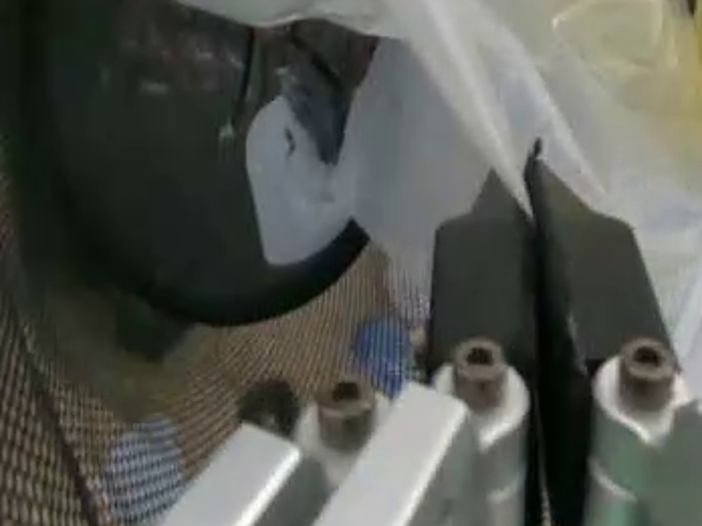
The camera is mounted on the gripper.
### How much distance lies between the point at (384, 315) and the point at (150, 393), point to point, in meters?
Taking depth into account, the point at (384, 315) and the point at (150, 393) are 0.204m apart.

### How much distance lies between the point at (202, 434) and the point at (150, 400), point to point, in meters?
Taking depth into account, the point at (202, 434) and the point at (150, 400) are 0.040m apart.

### How much distance lies between the point at (124, 496) and the point at (194, 446), point to point, in meters?
Taking depth into account, the point at (124, 496) and the point at (194, 446) are 0.051m apart.

### Which is farther away in this picture, the point at (124, 496) or the point at (384, 315)?
Of the pair the point at (124, 496) and the point at (384, 315), the one farther out is the point at (384, 315).

### Depth reading at the point at (150, 393), in meters?
The point at (150, 393) sits 0.470m from the camera.

